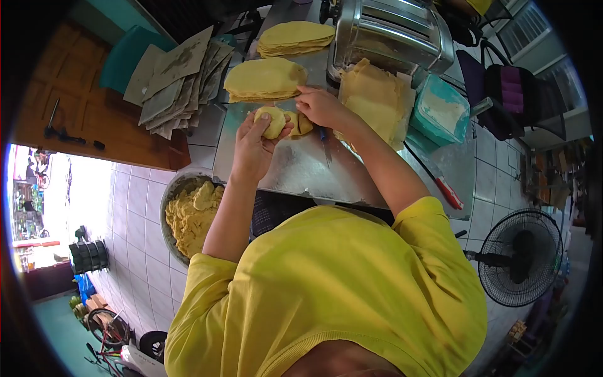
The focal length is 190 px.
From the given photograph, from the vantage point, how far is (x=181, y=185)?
0.672m

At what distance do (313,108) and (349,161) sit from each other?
0.146 metres

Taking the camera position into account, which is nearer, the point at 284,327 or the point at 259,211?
the point at 284,327

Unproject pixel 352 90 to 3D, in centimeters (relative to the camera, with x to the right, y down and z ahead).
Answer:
(10.1, -21.0, 35.7)

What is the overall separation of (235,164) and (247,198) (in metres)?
0.062

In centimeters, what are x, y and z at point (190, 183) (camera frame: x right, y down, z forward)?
(-47.3, -2.9, 70.1)

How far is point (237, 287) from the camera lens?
0.614 feet

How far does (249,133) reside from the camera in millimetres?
275

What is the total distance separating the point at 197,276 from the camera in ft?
0.819

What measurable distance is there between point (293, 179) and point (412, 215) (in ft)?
0.840

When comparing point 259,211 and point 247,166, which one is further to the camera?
point 259,211

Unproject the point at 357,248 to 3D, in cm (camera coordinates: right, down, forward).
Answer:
(6.3, 6.9, 21.6)

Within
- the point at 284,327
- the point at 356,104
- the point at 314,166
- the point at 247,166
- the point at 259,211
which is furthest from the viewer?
the point at 259,211

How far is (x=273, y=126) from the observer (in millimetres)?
290

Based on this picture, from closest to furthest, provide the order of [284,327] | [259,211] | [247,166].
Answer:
[284,327]
[247,166]
[259,211]

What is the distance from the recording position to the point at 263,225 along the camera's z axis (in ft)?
1.686

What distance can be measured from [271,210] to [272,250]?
29.0 centimetres

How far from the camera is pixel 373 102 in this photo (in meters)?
0.354

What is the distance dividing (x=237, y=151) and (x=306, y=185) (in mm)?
182

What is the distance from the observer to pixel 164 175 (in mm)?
1090

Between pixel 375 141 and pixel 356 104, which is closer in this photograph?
pixel 375 141

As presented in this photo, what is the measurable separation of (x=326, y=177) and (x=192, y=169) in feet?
1.718

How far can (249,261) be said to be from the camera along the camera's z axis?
0.730ft
